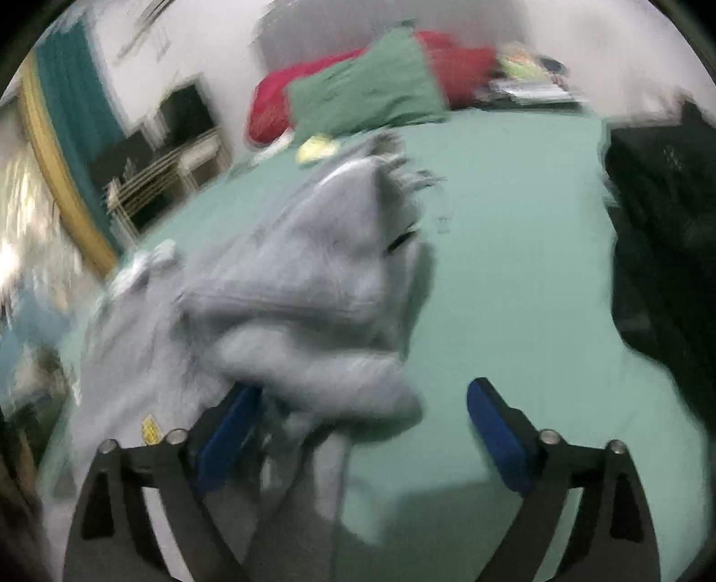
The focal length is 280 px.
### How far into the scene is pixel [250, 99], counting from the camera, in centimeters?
134.8 cm

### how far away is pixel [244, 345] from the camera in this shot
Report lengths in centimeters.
10.2 cm

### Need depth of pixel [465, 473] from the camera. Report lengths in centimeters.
8.8 cm

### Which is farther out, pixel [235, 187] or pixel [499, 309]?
pixel [235, 187]

